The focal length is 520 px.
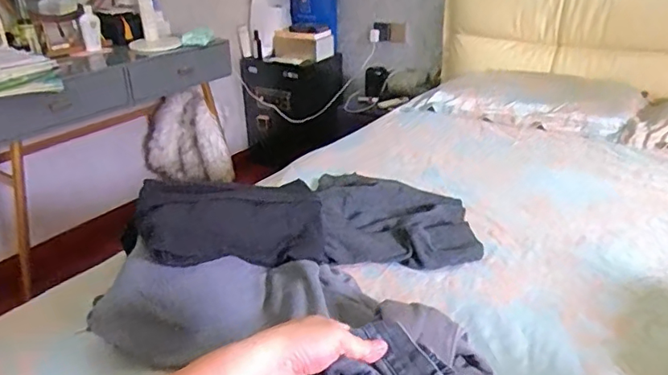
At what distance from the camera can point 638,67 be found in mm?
2056

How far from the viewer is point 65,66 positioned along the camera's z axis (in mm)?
2003

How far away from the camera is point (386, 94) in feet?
9.090

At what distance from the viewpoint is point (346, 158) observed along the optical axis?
4.997 feet

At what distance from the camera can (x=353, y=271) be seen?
40.53 inches

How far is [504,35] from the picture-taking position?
2.380 meters

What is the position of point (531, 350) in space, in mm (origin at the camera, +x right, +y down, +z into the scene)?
(315, 260, 832)

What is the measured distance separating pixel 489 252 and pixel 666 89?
1.483m

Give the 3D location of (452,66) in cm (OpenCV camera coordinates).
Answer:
(55.4, -56.6, 244.0)

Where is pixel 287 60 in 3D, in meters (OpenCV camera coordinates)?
(-0.256, -0.700, 2.886)

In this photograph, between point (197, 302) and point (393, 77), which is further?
point (393, 77)

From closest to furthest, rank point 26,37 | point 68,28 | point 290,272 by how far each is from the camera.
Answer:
point 290,272 → point 26,37 → point 68,28

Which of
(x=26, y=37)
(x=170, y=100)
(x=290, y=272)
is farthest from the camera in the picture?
(x=170, y=100)

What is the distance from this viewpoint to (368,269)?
1037 mm

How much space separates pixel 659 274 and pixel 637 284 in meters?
0.058

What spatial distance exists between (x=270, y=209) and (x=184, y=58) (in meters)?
1.283

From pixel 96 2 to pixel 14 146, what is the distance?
2.330ft

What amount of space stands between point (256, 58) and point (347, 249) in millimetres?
2047

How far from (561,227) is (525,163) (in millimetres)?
373

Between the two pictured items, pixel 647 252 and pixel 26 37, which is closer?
pixel 647 252

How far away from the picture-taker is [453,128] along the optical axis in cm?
180.2

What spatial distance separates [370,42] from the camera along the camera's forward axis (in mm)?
2837

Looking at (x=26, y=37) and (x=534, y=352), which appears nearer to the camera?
(x=534, y=352)
